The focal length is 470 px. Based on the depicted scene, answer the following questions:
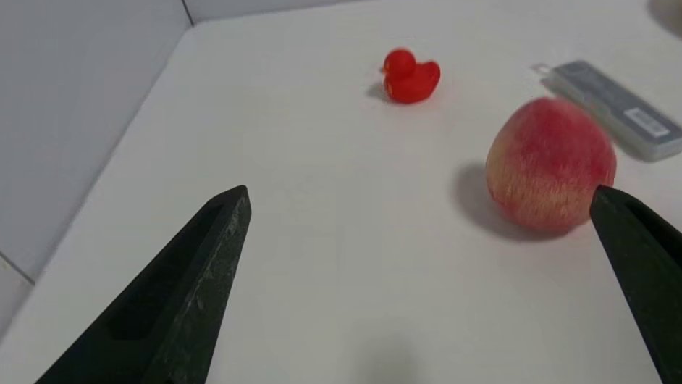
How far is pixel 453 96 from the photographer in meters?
0.409

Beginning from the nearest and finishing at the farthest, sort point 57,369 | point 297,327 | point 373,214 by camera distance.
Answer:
1. point 57,369
2. point 297,327
3. point 373,214

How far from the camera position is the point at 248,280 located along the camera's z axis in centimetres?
30.4

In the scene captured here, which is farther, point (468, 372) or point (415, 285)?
point (415, 285)

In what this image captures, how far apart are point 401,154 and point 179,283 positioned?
29.3 centimetres

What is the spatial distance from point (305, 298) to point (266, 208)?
0.291 feet

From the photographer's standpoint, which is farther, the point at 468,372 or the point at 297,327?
the point at 297,327

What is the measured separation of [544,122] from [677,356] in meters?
0.195

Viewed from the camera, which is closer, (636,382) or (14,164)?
(636,382)

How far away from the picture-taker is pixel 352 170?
0.362m

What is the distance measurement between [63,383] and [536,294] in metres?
0.246

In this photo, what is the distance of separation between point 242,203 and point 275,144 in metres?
0.292

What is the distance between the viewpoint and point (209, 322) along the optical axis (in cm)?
9.2

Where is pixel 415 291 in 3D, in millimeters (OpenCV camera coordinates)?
(45, 59, 275)

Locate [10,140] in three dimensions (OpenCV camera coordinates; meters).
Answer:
(-0.222, -0.034, 0.332)

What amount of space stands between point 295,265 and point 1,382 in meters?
0.182

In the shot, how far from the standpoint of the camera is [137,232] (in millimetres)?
356

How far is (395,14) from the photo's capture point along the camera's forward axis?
21.43 inches

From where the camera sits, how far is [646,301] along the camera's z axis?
90 mm

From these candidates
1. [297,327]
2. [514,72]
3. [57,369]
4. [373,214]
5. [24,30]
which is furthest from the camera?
[514,72]

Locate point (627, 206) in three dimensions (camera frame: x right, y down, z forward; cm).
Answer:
(6.5, 0.3, 10.1)

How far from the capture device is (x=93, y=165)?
412 millimetres

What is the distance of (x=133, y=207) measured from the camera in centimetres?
37.5
